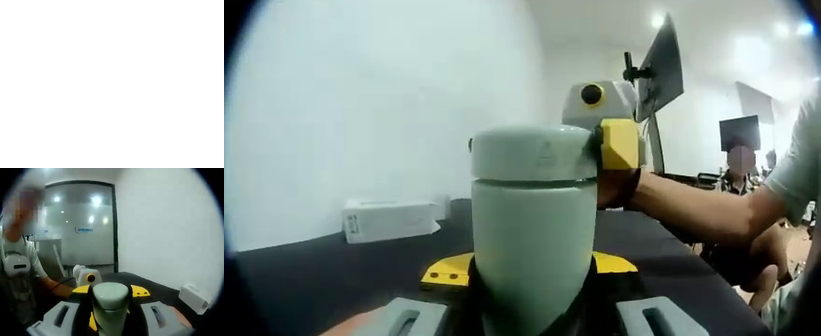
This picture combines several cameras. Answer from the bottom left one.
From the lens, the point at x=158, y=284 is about 0.390 m away.
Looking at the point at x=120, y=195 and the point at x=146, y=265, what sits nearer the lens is the point at x=146, y=265.
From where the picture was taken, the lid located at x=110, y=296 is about 0.080 m away.
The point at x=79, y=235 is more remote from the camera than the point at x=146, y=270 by 0.342 m.
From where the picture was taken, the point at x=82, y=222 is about 0.877 m away.
